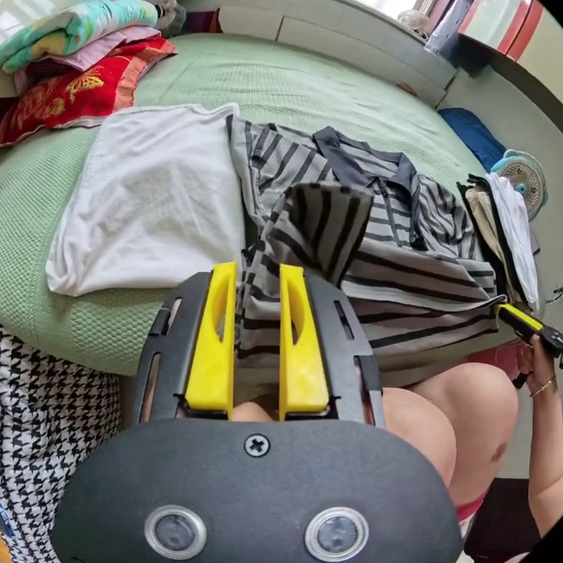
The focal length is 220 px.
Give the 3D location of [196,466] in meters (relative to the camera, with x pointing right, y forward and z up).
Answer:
(-0.020, 0.040, -0.046)

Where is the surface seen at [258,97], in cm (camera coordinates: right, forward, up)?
(-4.5, 41.9, 44.3)

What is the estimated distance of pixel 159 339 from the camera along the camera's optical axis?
2.93 inches

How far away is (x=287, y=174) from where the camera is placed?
0.317 meters

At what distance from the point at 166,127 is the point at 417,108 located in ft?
4.517

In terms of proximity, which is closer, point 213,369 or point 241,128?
point 213,369

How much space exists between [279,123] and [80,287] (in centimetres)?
45.0

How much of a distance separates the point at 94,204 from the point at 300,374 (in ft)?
1.015

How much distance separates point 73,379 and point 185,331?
441 mm

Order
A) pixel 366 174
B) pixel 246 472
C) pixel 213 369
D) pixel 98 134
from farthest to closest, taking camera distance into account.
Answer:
pixel 366 174 → pixel 98 134 → pixel 213 369 → pixel 246 472

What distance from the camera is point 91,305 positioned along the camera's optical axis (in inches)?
7.76

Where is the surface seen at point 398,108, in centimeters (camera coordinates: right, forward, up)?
(54.7, 73.3, 76.6)

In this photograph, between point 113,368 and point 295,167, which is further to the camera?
point 295,167

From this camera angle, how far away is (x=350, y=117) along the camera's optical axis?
0.491 meters

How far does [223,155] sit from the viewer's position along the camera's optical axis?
281 mm

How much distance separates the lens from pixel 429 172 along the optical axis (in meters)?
0.505

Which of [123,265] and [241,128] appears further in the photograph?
[241,128]

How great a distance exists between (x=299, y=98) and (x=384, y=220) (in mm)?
412

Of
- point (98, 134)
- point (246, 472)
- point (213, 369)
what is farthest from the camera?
point (98, 134)

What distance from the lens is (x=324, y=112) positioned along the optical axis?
1.509ft

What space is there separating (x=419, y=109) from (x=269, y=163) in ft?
4.172

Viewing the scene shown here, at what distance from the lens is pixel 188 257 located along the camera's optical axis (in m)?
0.242

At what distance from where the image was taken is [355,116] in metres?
0.508
